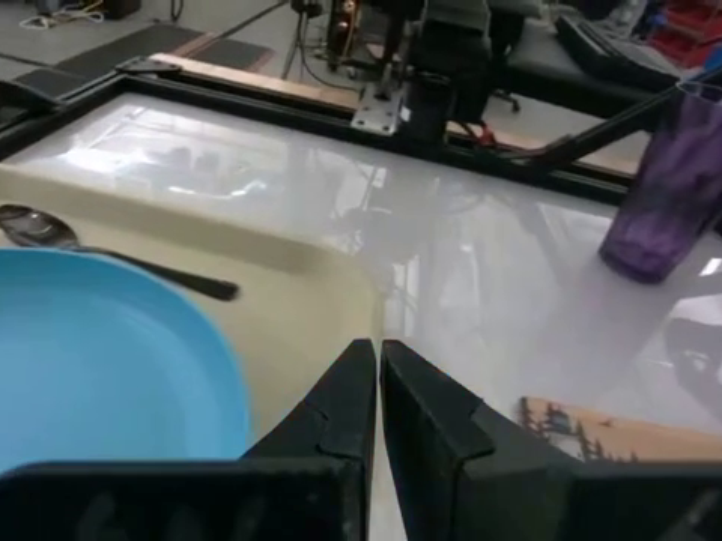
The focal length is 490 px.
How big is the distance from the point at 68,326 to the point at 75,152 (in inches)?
9.62

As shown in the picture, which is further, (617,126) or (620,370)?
(617,126)

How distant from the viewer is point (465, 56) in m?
0.508

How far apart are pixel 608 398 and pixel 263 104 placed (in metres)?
0.478

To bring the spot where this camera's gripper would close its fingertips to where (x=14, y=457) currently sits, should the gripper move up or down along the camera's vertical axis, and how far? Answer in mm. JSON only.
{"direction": "down", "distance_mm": 66}

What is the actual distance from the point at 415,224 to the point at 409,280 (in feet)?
0.289

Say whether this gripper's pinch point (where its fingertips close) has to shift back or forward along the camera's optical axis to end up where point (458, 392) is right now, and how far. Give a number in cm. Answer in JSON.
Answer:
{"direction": "back", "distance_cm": 3.1}

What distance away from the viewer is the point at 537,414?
1.002 ft

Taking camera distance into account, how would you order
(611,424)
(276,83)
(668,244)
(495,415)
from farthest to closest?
(276,83), (668,244), (611,424), (495,415)

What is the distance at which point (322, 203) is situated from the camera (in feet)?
1.520

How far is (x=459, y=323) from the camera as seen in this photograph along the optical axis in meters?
0.365

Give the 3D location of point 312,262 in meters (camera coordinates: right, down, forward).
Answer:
(-0.037, -0.006, 0.358)

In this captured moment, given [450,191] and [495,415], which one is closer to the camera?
[495,415]

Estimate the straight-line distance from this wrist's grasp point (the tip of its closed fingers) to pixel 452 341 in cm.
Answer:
24.7

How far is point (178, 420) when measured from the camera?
24.5 centimetres

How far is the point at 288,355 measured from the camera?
29.8cm

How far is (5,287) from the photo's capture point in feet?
0.915

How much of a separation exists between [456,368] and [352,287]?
90mm

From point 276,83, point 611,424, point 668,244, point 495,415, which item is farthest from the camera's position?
point 276,83

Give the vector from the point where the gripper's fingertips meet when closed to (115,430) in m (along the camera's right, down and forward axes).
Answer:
(-0.127, 0.060, 0.124)

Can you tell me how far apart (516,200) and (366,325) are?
0.307 metres

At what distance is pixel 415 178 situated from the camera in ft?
1.780

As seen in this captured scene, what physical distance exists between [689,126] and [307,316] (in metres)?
0.332

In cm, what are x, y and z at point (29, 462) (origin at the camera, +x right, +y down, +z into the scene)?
(-15.8, 9.1, 22.0)

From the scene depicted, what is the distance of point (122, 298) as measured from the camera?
11.34 inches

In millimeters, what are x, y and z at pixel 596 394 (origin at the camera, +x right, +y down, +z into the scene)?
(159, 84, 337)
